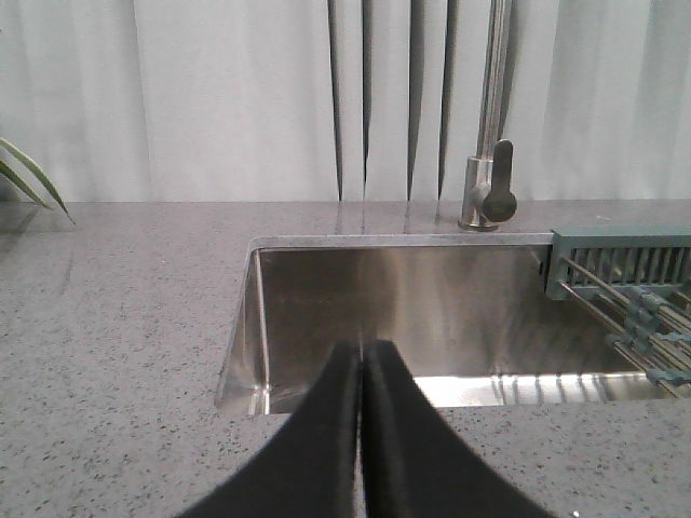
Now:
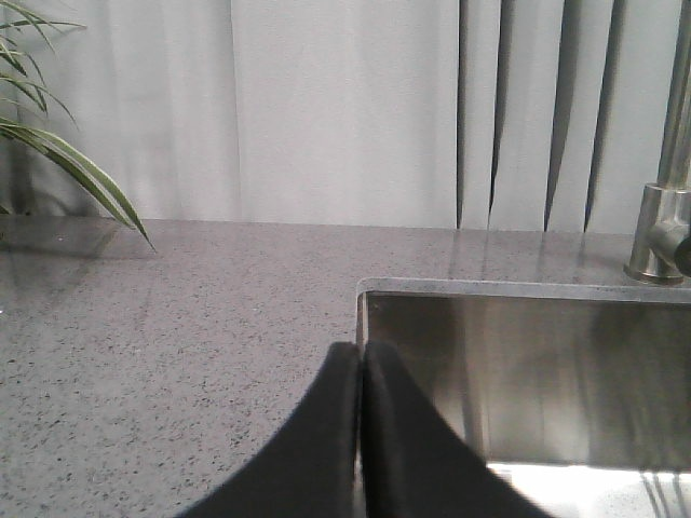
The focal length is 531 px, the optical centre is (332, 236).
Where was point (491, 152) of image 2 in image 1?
[362, 136]
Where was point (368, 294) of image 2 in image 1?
[260, 250]
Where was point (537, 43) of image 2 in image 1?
[390, 47]
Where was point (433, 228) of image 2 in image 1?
[319, 201]
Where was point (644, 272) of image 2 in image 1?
[470, 223]
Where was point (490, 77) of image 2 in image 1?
[356, 74]
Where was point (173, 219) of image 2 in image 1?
[89, 201]
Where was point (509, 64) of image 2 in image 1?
[370, 64]
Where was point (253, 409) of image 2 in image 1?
[159, 320]
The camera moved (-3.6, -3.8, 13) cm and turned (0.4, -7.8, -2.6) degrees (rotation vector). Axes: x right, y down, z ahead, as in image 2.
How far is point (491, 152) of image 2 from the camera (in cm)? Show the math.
Match in image 1: (362, 136)
Lens distortion: small
Corrected for the turn = (362, 136) rotated by (-0.4, 7.8, 2.6) degrees = (440, 141)
Shift in x = 440 - 491 = -51 px
Pixels from centre = 440 - 332 = 108 px
Depth = (focal length * move right - pixels from centre * move ahead) / shift = (531 * (-3.6) - 108 * 13) / (-51) = (-1911.6 - 1404) / (-51) = -3315.6 / (-51) = 65.0 cm
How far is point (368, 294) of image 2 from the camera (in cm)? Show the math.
Match in image 1: (260, 250)
Lens distortion: small
Corrected for the turn = (260, 250) rotated by (-0.4, 7.8, 2.6) degrees = (332, 252)
Shift in y = 252 - 294 = -42 px
Pixels from centre = 252 - 236 = 16 px
Depth = (focal length * move down - pixels from centre * move ahead) / shift = (531 * (-3.8) - 16 * 13) / (-42) = (-2017.8 - 208) / (-42) = -2225.8 / (-42) = 53.0 cm
